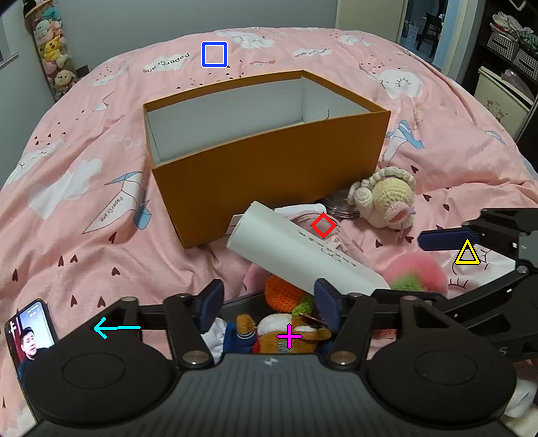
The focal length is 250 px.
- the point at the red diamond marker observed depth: 254 mm.
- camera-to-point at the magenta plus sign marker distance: 182 mm.
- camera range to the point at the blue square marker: 688 mm.
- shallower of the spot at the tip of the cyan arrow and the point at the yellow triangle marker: The spot at the tip of the cyan arrow.
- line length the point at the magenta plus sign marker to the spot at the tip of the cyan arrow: 147 mm.
